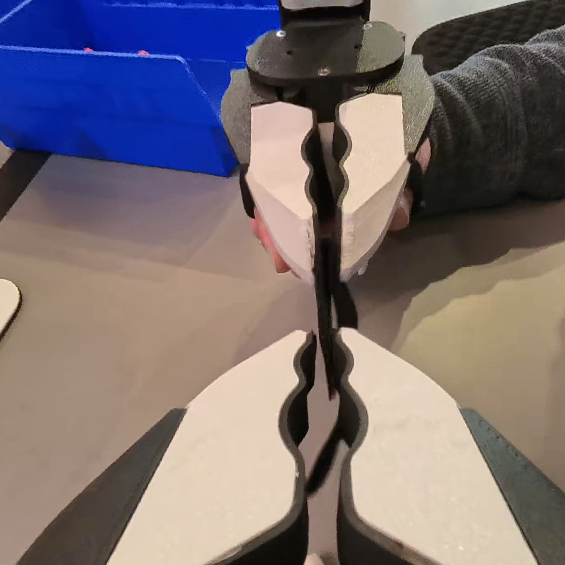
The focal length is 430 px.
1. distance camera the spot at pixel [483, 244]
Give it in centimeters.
It's roughly 31.1 centimeters from the lens.
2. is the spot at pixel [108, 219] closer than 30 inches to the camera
Yes
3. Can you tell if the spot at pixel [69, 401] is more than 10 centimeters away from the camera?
Yes
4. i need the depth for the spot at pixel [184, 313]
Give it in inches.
About 12.7 inches from the camera.
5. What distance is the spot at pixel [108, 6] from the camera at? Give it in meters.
The spot at pixel [108, 6] sits about 0.574 meters away.
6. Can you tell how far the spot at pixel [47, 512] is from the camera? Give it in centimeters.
Approximately 24.1 centimeters.
